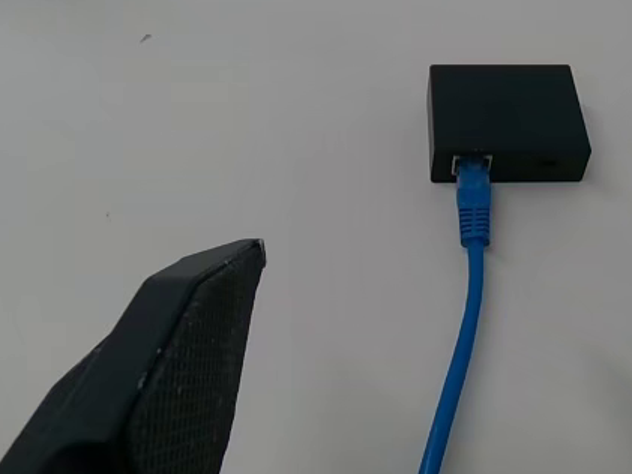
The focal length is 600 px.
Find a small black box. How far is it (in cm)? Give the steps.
Location: (509, 113)
Opposite edges: (430, 123), (583, 122)
Apparent size = √((583 - 430)² + (123 - 122)²) = 153 px
Actual size ≈ 5.4 cm
Depth = focal length × actual size / apparent size = 600 × 5.4 / 153 = 21.2 cm
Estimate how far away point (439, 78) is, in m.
0.220
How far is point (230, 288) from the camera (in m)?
0.085
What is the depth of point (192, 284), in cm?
7.5
